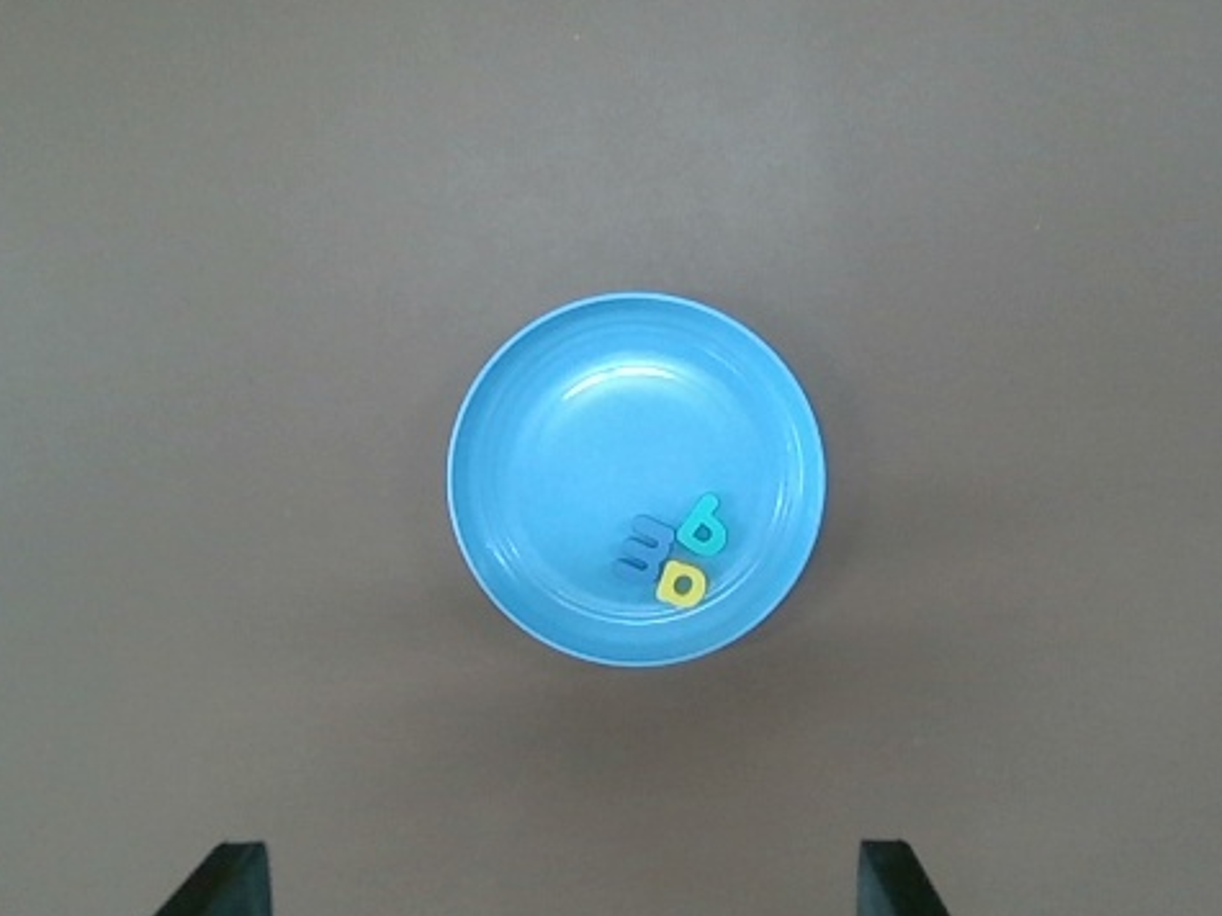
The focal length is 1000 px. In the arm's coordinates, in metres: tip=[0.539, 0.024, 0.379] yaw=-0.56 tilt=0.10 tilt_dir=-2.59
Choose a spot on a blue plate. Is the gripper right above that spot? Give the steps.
Blue plate: at (636, 477)
Spot straight below the gripper: (643, 477)
Error right in the picture: about -0.004 m
Error up in the picture: about 0.000 m
Picture right, in the arm's axes = (cos(yaw), sin(yaw)) = (cos(-0.56), sin(-0.56)) = (0.847, -0.531)
Picture up, in the arm's axes = (-sin(yaw), cos(yaw)) = (0.531, 0.847)
Move = error right * picture right + error up * picture up = -0.004 * (0.847, -0.531) + 0.000 * (0.531, 0.847) = (-0.003, 0.002) m
New position = tip + move = (0.539, 0.024) + (-0.003, 0.002) = (0.536, 0.026) m
Length of the move = sqrt((-0.003)^2 + 0.002^2) = 0.004 m
Lined up (within 0.02 m)? 0.004 < 0.02, so yes
